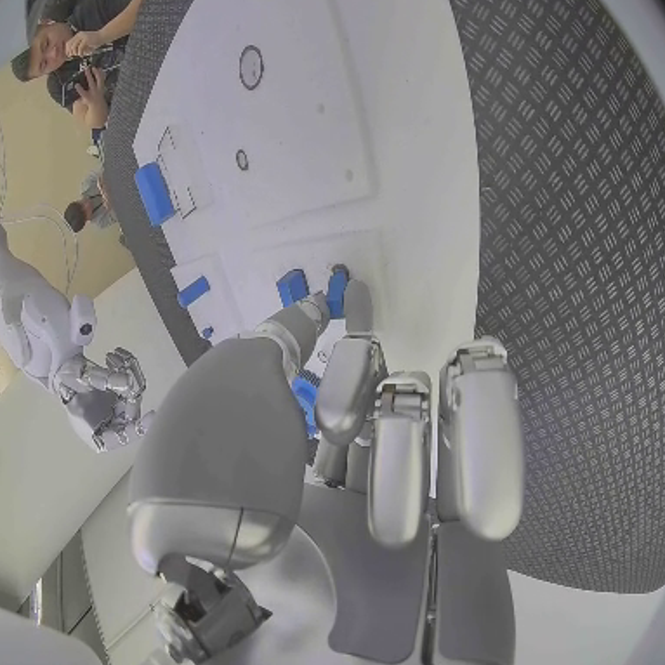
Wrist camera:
(1) Pixel (162, 231) or pixel (276, 103), which one's closer?
Solution: Pixel (276, 103) is in front.
(2) Identify whichever of pixel (509, 289) and pixel (151, 396) lies farther from the camera.
Solution: pixel (151, 396)
(3) Tell me how far into the scene pixel (282, 127) sits, measured from the camera. Report lengths in inches.
Solution: Maybe 4.7 inches.
(4) How far back from the lens is pixel (323, 138)? Report lengths in inches.
Solution: Its depth is about 4.4 inches.
